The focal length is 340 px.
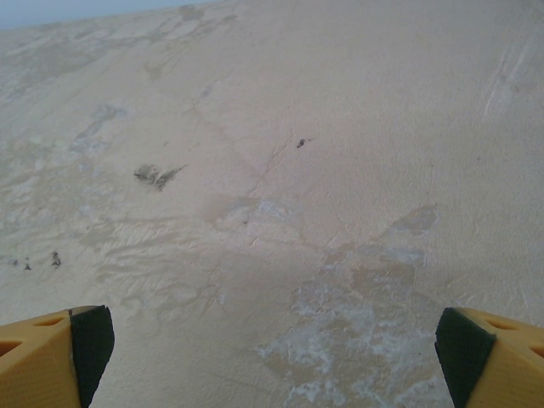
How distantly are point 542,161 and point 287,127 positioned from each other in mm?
153

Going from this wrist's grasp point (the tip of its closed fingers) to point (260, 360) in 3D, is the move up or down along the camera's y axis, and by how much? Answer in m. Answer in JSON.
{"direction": "down", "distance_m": 0.035}

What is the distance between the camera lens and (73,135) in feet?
0.853

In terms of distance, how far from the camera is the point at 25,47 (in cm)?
37.2

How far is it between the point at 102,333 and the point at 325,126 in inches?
7.29

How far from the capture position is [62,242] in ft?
0.647

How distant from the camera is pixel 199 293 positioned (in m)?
0.167

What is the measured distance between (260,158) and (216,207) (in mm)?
45

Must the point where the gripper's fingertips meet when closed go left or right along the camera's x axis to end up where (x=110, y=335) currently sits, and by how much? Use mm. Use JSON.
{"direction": "left", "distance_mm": 47}

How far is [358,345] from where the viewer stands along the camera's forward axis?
0.470 feet

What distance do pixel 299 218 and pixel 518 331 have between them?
0.120 m

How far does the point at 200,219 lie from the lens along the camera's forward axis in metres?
0.195

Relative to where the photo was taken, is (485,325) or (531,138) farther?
(531,138)

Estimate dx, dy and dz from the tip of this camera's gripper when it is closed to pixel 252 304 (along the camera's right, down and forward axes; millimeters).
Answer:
(-9, 15, 66)

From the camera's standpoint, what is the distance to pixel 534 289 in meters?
0.148

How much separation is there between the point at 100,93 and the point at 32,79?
9.1 centimetres

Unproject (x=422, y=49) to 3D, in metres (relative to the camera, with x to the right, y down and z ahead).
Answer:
(0.126, -0.125, 0.273)

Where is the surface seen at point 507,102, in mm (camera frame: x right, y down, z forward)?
(160, -67, 223)

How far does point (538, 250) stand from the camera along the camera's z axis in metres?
0.159

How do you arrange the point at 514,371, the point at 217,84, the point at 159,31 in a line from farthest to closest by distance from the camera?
the point at 159,31
the point at 217,84
the point at 514,371

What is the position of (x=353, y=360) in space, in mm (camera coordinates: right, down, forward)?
(35, 67, 140)

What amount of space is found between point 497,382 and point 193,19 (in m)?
0.396

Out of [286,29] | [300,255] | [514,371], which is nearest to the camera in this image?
[514,371]

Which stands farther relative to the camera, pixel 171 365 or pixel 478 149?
pixel 478 149

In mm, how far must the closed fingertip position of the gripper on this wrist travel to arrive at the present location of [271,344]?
61

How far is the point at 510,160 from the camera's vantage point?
0.634 feet

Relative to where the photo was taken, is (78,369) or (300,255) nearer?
(78,369)
